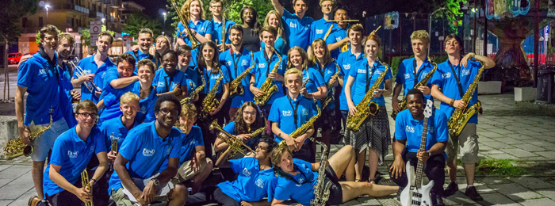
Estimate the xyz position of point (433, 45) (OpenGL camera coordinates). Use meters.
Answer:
(8.11, 2.99, -25.38)

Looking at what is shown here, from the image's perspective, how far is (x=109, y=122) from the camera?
16.8 ft

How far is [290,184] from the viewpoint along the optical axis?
4.87 m

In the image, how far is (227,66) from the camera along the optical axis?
6836mm

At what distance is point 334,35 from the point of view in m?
7.55

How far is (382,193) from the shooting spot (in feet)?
18.5

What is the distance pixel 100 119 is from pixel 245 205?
2.07 m

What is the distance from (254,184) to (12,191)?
123 inches

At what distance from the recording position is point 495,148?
8195 millimetres

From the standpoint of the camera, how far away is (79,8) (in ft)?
234

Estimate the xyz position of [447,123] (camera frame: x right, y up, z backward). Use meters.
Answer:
(1.94, -0.24, -5.57)

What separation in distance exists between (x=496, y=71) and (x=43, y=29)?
16500mm

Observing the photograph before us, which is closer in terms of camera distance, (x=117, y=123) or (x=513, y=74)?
(x=117, y=123)

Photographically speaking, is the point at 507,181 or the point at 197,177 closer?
the point at 197,177

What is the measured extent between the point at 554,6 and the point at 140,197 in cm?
1436

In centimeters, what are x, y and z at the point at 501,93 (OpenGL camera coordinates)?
(773, 34, -1681)

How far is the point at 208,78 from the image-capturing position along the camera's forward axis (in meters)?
6.65

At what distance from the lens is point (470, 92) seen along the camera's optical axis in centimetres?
566

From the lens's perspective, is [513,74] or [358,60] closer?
[358,60]

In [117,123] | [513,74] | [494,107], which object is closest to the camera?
[117,123]

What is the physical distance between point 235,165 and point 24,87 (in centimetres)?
247

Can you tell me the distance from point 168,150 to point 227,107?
224cm

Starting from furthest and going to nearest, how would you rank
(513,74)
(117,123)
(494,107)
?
(513,74), (494,107), (117,123)
